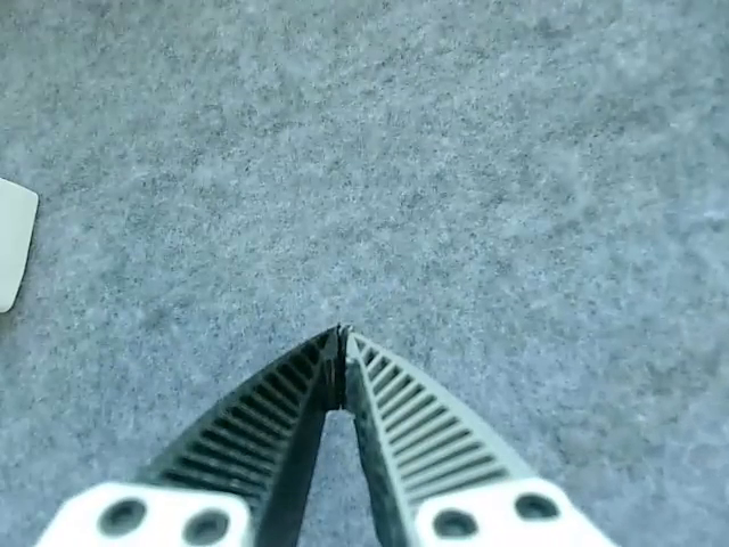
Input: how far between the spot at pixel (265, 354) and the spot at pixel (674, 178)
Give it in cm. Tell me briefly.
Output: That's roughly 12.4 centimeters.
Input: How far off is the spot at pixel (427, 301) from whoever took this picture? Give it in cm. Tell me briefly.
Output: Depth: 14.6 centimeters.
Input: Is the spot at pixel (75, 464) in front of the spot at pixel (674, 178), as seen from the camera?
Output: No.
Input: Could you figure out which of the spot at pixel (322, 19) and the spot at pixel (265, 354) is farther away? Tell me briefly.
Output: That would be the spot at pixel (322, 19).
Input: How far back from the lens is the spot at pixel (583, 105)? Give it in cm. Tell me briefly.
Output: Somewhere near 14.9 centimeters.
